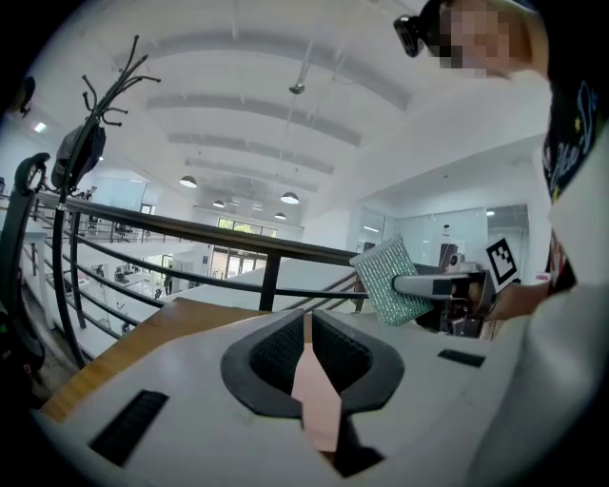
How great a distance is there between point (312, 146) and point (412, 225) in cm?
369.2

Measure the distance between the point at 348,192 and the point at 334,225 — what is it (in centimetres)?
107.1

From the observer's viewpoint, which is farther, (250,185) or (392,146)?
(250,185)

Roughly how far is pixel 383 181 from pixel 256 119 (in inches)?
126.02

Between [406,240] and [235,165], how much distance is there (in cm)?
628.3

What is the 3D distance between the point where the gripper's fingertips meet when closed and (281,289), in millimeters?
581

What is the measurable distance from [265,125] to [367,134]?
245.0 centimetres

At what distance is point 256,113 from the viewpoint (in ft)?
8.197

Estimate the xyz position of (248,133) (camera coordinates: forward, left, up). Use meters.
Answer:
(3.167, 1.612, 2.915)

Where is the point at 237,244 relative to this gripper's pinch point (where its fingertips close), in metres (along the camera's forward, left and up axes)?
(0.451, 0.304, 0.040)

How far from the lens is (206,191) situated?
519.2 cm

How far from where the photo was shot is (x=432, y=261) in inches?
121.15

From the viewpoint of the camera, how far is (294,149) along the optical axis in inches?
146.34

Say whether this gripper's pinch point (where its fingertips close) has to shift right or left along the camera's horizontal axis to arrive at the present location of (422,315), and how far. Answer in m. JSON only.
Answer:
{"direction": "right", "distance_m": 0.163}

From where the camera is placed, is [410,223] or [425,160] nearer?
[425,160]

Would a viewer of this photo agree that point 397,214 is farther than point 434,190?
Yes

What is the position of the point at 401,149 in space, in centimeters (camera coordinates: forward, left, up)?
(203.2, -163.3, 163.2)

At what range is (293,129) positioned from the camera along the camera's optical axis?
2.979m

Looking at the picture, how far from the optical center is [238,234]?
55.8 cm

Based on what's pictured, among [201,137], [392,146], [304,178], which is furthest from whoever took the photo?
[304,178]

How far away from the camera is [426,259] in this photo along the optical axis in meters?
3.244

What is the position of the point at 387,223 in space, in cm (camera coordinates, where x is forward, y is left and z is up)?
(410.9, -244.1, 58.0)

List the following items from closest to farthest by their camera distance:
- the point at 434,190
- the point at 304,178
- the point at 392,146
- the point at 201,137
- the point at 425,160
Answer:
the point at 425,160
the point at 392,146
the point at 434,190
the point at 201,137
the point at 304,178

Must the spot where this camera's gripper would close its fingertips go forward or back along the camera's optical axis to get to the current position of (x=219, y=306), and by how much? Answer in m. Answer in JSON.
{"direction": "forward", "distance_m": 0.343}

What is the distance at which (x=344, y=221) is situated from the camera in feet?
12.465

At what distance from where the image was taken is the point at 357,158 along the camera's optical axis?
3.428m

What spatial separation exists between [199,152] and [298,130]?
3.475m
